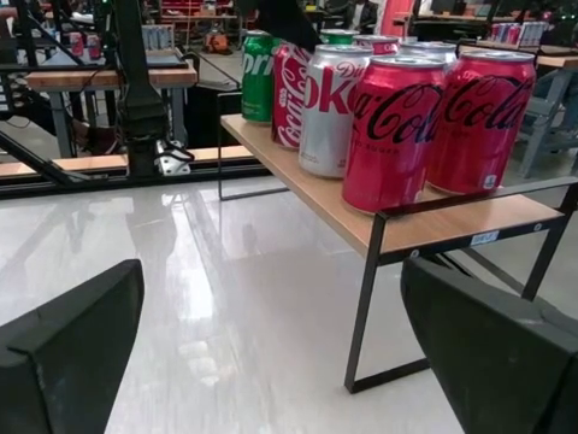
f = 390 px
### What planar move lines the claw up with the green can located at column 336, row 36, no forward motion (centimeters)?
9.3 centimetres right, then 9.1 centimetres up

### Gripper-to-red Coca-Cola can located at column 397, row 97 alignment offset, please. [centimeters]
10.3 centimetres right, then 3.9 centimetres up

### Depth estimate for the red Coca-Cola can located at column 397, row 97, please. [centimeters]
27.6 centimetres

